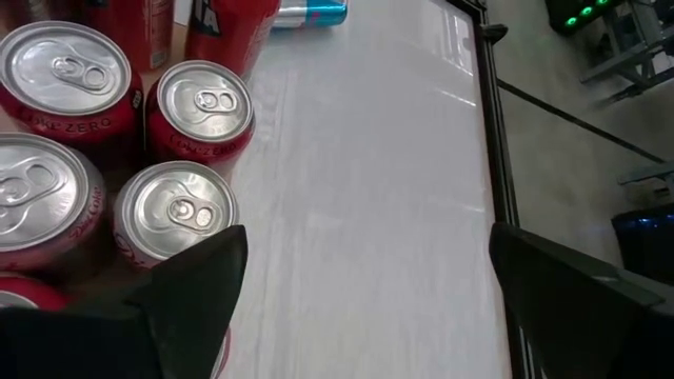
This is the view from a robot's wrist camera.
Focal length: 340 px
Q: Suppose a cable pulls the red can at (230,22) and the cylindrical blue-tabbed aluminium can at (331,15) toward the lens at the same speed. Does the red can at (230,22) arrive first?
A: yes
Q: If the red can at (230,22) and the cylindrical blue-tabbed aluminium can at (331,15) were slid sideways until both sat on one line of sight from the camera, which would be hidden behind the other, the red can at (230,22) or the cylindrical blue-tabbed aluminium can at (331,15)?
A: the cylindrical blue-tabbed aluminium can
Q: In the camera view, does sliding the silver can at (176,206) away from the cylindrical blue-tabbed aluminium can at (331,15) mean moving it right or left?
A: left
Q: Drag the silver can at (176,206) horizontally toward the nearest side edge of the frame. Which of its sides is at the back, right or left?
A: right
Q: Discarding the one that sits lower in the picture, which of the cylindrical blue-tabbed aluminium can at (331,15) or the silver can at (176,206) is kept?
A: the cylindrical blue-tabbed aluminium can
